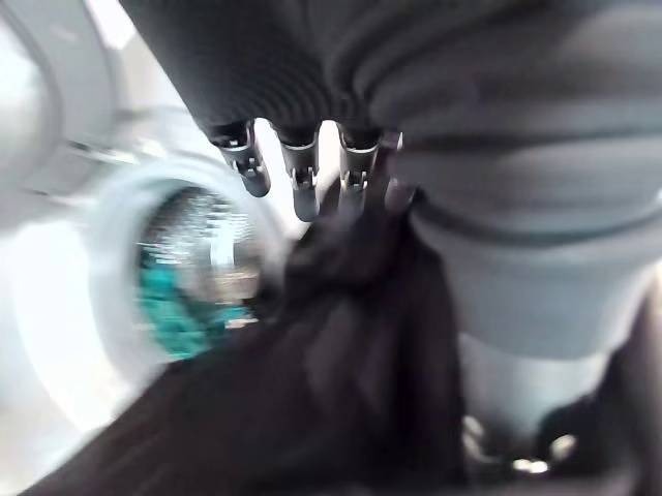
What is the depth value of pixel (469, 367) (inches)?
4.5 in

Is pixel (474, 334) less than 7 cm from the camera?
nope

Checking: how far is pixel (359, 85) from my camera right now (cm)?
7.1 cm

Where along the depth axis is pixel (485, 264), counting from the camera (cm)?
8.1 cm

